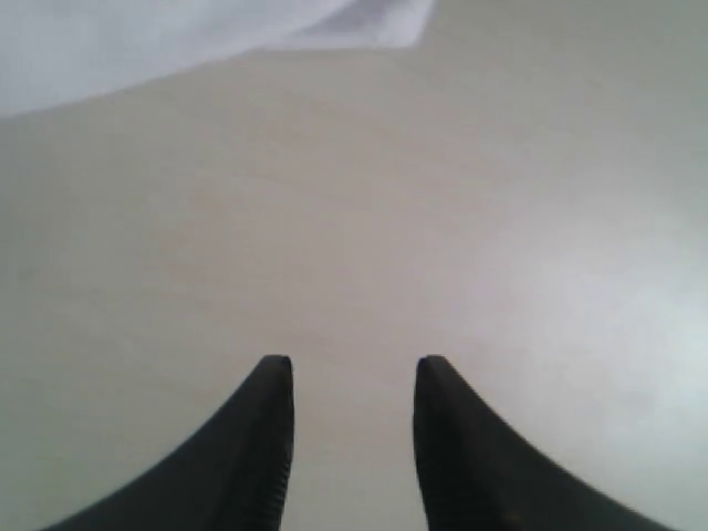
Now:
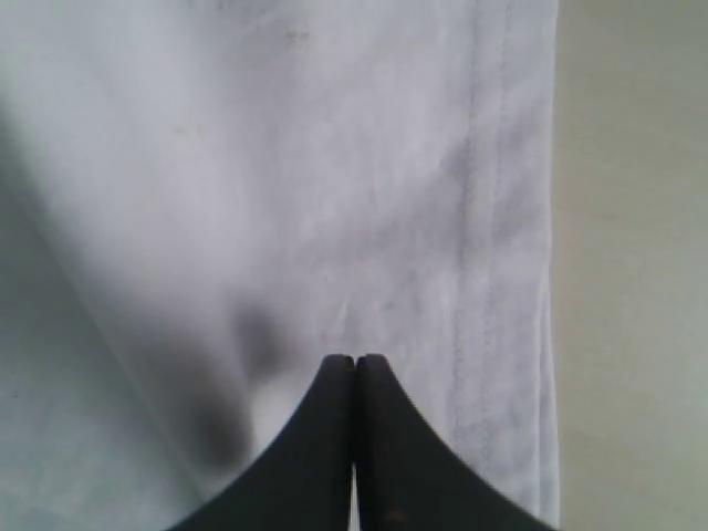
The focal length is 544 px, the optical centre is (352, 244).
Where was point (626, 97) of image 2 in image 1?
[334, 120]
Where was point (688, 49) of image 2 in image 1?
[368, 90]
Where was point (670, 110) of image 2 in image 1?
[360, 128]
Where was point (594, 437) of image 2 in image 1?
[329, 337]
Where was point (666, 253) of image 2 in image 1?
[364, 218]
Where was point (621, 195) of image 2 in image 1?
[335, 182]
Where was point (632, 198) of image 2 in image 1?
[342, 184]
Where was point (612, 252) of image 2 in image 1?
[332, 219]
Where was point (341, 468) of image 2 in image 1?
on the gripper
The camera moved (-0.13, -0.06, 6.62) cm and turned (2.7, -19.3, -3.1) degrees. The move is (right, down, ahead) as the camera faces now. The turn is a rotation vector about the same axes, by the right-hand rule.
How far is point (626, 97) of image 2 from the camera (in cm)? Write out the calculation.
Same point in image 1: (334, 120)
Lens distortion: small
Without the rotation = (334, 120) rotated by (-2.7, 19.3, 3.1) degrees = (528, 146)
Shift in x = 528 - 626 = -98 px
Pixels from centre = 528 - 352 = 176 px
Depth = (focal length * move right - pixels from centre * move ahead) / shift = (544 * (-0.13) - 176 * 6.62) / (-98) = (-70.72 - 1165.12) / (-98) = -1235.84 / (-98) = 12.6 cm
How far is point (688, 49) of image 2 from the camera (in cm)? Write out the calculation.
Same point in image 1: (368, 90)
Lens distortion: small
Without the rotation = (368, 90) rotated by (-2.7, 19.3, 3.1) degrees = (568, 114)
Shift in x = 568 - 688 = -120 px
Pixels from centre = 568 - 352 = 216 px
Depth = (focal length * move right - pixels from centre * move ahead) / shift = (544 * (-0.13) - 216 * 6.62) / (-120) = (-70.72 - 1429.92) / (-120) = -1500.64 / (-120) = 12.5 cm
